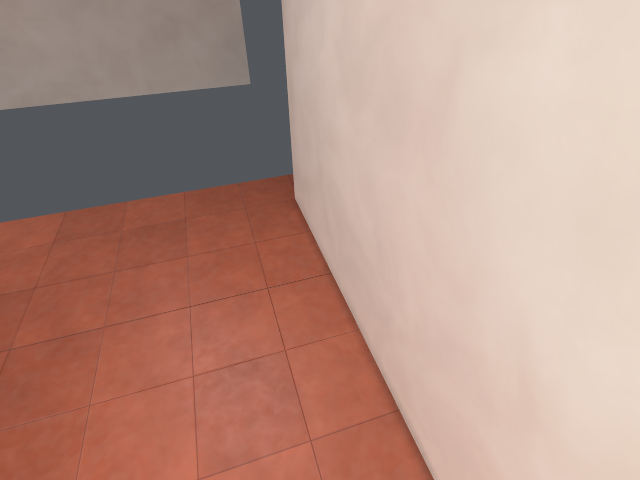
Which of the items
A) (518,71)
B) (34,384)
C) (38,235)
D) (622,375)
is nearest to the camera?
(622,375)

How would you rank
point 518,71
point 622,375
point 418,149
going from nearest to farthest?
1. point 622,375
2. point 518,71
3. point 418,149

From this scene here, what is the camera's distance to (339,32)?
1015 mm

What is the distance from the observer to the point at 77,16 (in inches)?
128.20

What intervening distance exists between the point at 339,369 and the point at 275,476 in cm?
39.5

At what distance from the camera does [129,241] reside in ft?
6.183

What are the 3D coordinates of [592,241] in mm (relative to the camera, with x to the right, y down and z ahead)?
(326, 2, 424)

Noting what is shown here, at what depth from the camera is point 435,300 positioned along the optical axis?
80.7 centimetres

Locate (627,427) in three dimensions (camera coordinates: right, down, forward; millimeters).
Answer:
(373, 227, 429)

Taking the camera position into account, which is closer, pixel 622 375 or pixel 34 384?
pixel 622 375

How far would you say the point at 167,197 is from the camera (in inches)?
87.25

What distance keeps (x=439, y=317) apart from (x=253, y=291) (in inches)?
38.53

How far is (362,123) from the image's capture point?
992mm

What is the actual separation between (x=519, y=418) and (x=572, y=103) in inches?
20.18

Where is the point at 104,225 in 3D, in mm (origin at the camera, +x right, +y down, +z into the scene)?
(-1215, -82, 1998)

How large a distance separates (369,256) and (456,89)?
2.102 ft

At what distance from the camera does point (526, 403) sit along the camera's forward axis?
0.590 meters

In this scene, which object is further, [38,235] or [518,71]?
[38,235]

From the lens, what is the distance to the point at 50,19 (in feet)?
10.538

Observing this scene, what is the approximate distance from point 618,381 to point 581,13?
426 mm

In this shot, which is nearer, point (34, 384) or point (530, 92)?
point (530, 92)

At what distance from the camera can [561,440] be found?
0.534m

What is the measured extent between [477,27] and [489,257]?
1.174ft
